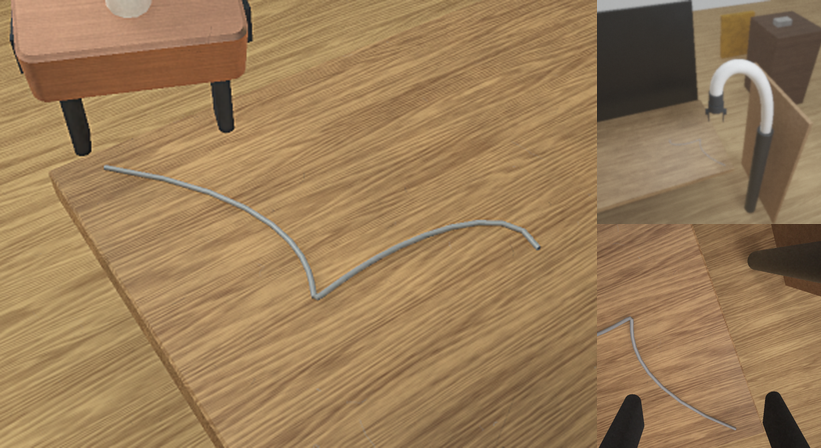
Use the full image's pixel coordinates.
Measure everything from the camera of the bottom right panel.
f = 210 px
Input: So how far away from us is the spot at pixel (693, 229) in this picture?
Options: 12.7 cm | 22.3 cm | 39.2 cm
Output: 22.3 cm
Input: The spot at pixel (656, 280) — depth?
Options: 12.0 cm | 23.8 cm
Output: 23.8 cm
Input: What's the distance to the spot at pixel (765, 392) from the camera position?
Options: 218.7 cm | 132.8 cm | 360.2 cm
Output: 132.8 cm
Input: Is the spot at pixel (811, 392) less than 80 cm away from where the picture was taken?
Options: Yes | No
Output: No
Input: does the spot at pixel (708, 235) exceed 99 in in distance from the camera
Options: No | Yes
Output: No
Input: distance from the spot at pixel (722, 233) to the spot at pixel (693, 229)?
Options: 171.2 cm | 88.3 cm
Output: 88.3 cm
